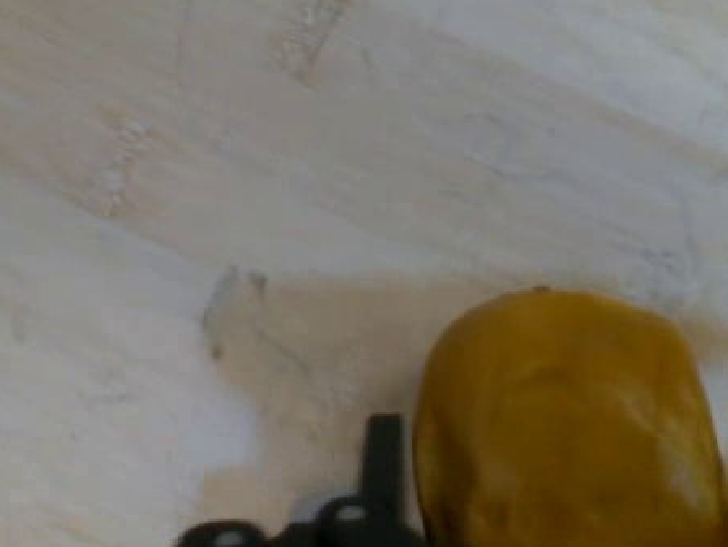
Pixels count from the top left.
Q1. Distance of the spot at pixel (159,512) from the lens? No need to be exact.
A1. around 229 mm

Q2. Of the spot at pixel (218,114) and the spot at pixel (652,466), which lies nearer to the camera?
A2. the spot at pixel (652,466)

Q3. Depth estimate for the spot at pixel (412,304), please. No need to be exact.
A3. around 222 mm

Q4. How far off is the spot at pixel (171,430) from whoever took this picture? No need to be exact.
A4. around 230 mm

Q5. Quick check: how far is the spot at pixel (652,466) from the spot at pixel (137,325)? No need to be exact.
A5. around 124 mm

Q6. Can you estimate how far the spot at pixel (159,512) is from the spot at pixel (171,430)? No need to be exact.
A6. around 19 mm

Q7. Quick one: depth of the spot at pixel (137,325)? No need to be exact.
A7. around 233 mm

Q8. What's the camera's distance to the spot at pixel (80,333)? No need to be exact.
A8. around 235 mm

